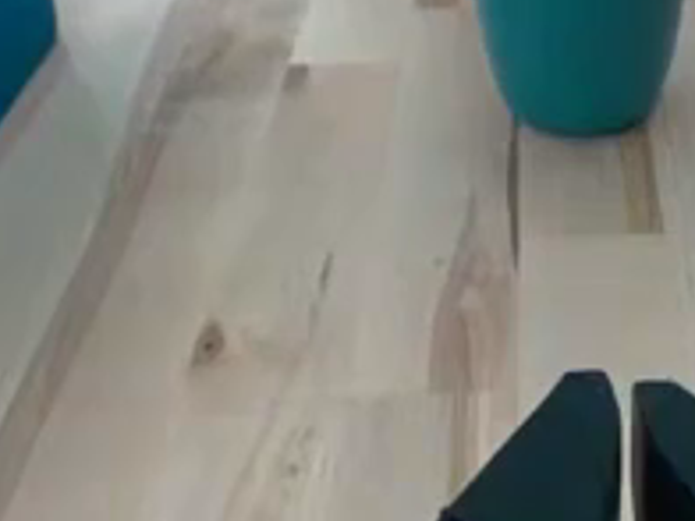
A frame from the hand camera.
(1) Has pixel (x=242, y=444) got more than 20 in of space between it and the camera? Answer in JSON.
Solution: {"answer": false}
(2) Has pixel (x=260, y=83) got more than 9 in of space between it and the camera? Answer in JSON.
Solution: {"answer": true}
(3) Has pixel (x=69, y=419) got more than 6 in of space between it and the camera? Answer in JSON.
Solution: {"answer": true}
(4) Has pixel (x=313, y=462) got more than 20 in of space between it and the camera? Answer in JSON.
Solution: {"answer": false}
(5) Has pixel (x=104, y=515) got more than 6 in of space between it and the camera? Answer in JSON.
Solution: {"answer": true}
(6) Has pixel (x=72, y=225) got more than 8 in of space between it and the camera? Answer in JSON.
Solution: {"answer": true}
